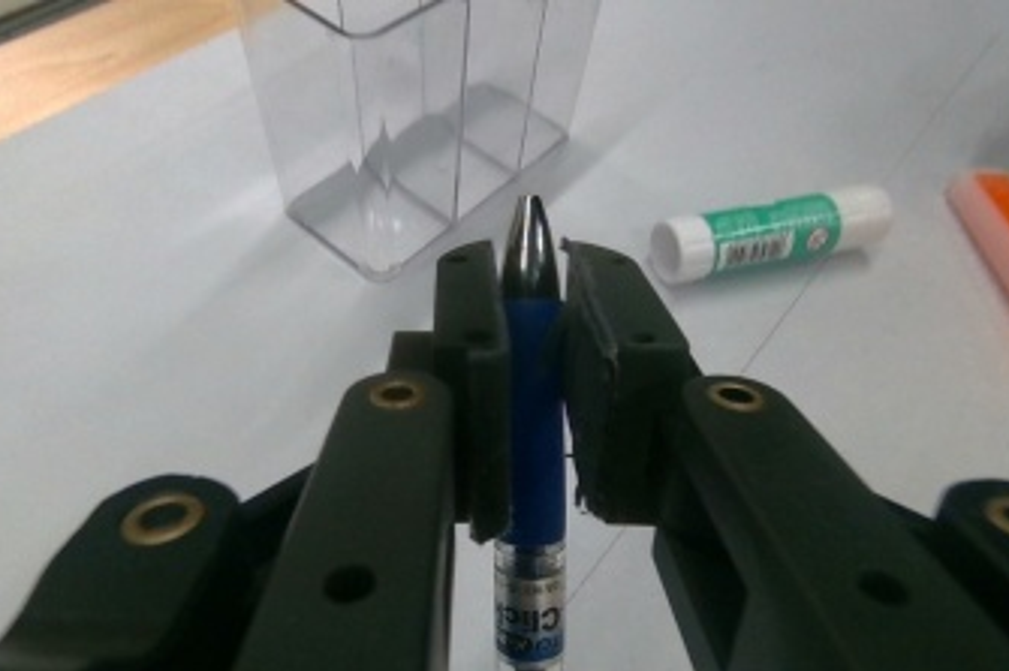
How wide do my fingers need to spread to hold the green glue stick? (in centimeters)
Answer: 2.3
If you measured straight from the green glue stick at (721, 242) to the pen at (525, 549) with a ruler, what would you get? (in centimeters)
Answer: 18.9
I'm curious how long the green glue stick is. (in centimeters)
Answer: 9.8
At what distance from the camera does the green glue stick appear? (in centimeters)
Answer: 24.5
